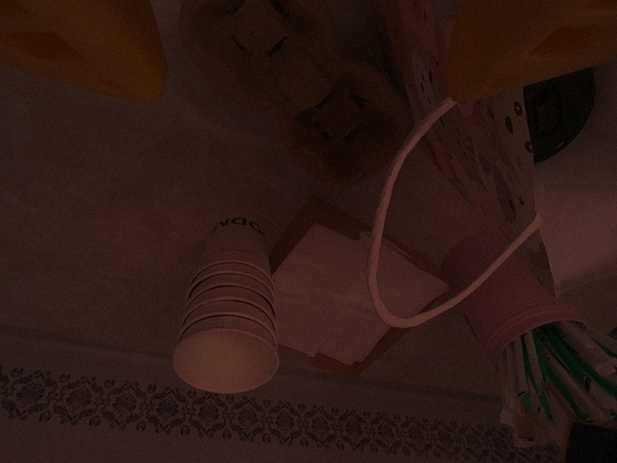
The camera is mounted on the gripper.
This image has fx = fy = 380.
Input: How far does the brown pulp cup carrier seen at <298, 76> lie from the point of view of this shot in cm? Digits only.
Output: 31.0
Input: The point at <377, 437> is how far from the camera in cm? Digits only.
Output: 62.4
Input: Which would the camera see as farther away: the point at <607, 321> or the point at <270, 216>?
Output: point at <607, 321>
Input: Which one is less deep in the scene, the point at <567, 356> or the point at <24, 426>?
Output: point at <567, 356>
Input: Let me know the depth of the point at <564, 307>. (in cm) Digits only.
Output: 39.6
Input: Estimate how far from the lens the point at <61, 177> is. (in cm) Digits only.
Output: 41.4
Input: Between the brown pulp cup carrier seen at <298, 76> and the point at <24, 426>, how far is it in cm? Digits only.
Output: 53.5
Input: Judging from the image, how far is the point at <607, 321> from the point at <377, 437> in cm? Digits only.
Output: 43.8
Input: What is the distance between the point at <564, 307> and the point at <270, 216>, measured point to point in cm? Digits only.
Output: 33.9
